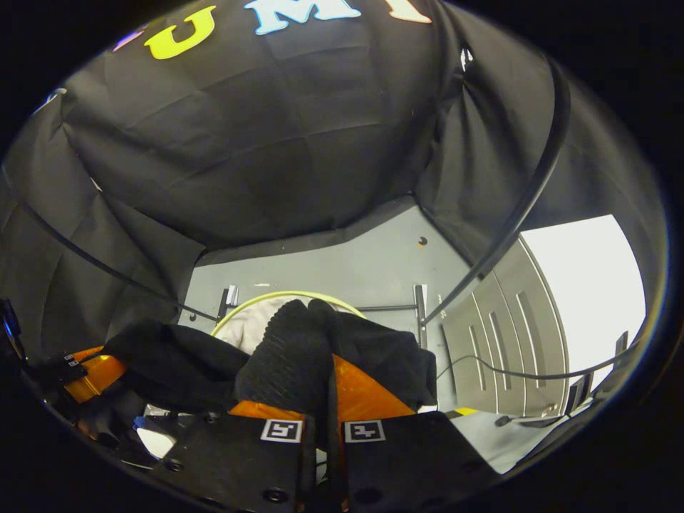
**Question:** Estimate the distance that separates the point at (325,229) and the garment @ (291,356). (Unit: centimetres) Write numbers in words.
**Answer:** Ninety-one centimetres

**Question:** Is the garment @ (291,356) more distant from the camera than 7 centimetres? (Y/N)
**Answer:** Y

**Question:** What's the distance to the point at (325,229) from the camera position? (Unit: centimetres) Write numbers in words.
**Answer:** One hundred centimetres

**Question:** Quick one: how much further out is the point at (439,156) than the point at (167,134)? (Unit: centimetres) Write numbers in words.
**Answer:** Thirty-three centimetres

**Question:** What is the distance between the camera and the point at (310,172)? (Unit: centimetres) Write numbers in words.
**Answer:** Seventy-five centimetres

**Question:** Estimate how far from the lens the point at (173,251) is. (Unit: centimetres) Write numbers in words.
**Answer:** Eighty-five centimetres

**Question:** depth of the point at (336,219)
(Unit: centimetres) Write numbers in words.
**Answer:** Ninety-six centimetres

